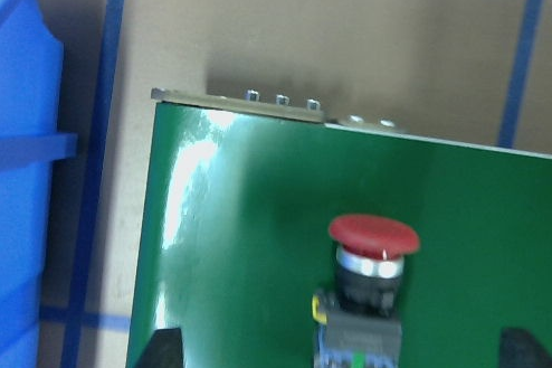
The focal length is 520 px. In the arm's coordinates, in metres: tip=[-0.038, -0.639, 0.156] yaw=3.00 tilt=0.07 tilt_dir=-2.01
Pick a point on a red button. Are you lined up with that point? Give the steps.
Red button: pixel (371, 236)
Spot straight below the gripper: (329, 265)
Gap right in the picture ≈ 0.019 m
Gap up in the picture ≈ 0.017 m
Picture right, in the arm's axes = (cos(yaw), sin(yaw)) = (cos(3.00), sin(3.00)) = (-0.990, 0.141)
Picture up, in the arm's axes = (-sin(yaw), cos(yaw)) = (-0.141, -0.990)
Move = gap right · picture right + gap up · picture up = 0.019 · (-0.990, 0.141) + 0.017 · (-0.141, -0.990) = (-0.021, -0.014) m
Goal = tip + move = (-0.038, -0.639) + (-0.021, -0.014) = (-0.059, -0.653) m
Distance to move = √((-0.021)² + (-0.014)²) = 0.025 m
Lined up (within 0.02 m)? 0.025 ≥ 0.02, so no
